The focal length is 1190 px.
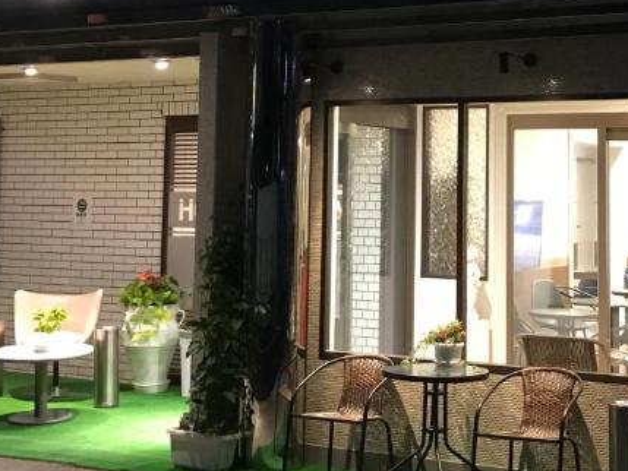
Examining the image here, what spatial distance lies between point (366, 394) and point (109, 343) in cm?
395

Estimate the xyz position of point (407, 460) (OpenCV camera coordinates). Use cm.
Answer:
(69, 161, 877)

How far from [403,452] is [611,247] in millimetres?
2512

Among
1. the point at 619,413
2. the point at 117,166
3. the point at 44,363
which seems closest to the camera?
the point at 619,413

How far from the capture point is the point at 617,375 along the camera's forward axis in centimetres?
856

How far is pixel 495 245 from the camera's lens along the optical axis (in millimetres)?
10567

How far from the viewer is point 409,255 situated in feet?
33.6

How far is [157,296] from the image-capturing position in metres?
11.8

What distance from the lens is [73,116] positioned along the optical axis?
14.0 m

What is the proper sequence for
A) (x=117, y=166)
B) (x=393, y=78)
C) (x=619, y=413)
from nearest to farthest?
(x=619, y=413)
(x=393, y=78)
(x=117, y=166)

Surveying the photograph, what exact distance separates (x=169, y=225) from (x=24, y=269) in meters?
2.13

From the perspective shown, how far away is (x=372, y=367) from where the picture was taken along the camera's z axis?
9.06 m

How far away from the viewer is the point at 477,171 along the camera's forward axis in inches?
405

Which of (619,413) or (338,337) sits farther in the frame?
(338,337)

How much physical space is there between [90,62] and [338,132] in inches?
99.6

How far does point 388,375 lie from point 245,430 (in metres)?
1.36

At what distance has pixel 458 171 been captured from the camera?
979 cm

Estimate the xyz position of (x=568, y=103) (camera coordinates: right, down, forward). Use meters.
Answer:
(2.03, -1.05, 9.27)

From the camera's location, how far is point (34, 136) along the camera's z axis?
1430cm

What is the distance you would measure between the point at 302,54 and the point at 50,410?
4533 millimetres

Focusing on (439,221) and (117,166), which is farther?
(117,166)

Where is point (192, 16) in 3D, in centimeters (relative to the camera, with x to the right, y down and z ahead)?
(-97, -174, 946)
